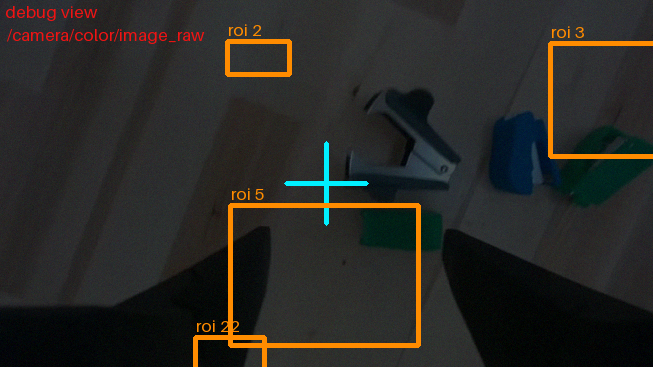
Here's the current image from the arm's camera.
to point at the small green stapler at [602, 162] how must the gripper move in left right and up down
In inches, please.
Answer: 4.6 to the right and 0.5 up
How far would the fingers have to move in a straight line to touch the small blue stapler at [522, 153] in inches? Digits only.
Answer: 3.9
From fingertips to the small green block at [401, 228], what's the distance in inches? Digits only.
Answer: 1.8
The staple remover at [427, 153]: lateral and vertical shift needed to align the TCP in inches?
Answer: 1.4 to the right and 0.6 up
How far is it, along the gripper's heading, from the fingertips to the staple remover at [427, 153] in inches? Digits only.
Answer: 2.1
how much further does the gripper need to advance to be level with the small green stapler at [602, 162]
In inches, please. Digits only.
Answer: 2.0
